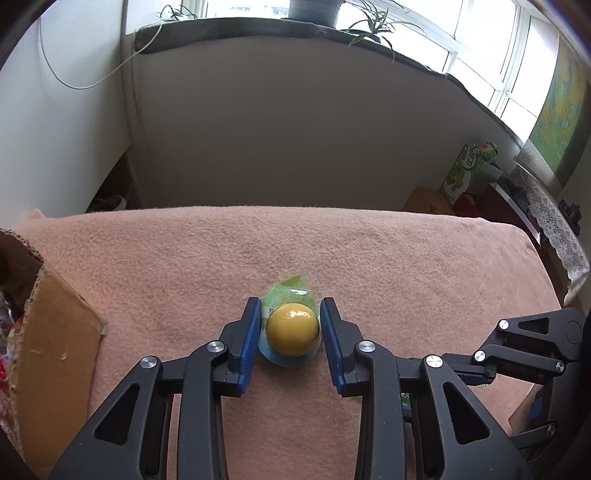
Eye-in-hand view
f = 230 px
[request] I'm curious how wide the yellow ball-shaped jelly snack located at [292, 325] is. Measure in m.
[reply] About 0.025 metres.
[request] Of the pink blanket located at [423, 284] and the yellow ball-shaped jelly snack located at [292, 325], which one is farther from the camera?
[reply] The pink blanket.
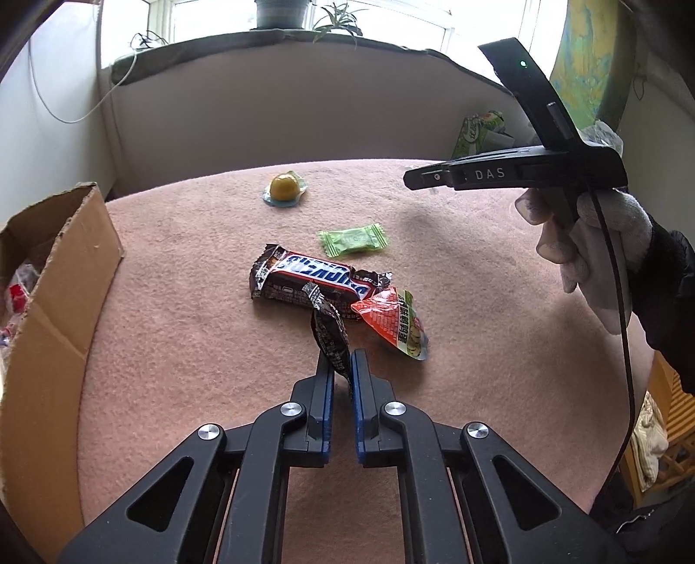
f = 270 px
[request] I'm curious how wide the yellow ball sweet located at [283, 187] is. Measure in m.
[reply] About 0.025 metres.
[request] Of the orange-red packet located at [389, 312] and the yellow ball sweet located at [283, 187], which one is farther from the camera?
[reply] The yellow ball sweet.
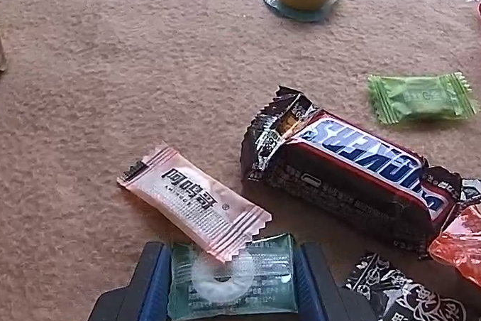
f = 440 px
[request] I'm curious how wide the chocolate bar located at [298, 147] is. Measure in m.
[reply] About 0.029 metres.
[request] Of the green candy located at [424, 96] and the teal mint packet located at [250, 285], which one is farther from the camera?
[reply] The green candy.
